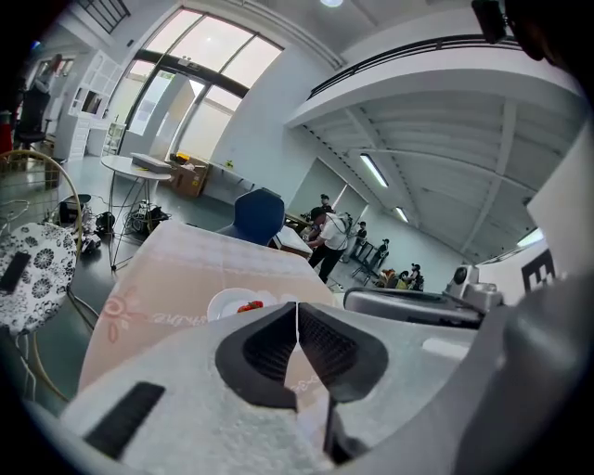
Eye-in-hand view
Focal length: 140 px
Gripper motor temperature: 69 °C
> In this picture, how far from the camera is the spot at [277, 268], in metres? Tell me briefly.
Maybe 0.50 metres.
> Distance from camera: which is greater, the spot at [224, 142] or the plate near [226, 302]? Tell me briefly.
I think the spot at [224, 142].
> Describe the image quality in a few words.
Brightly lit, fisheye-distorted, slightly soft
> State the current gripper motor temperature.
The gripper motor temperature is 69 °C.
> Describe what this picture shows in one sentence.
A wide-angle view past a gripper's black fingers shows a table with a pinkish cloth and a white plate holding something red, in a large bright room with people working in the background.
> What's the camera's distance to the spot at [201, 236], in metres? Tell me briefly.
The depth is 0.42 metres.
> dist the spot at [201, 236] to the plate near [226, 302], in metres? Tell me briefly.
Roughly 0.27 metres in a straight line.
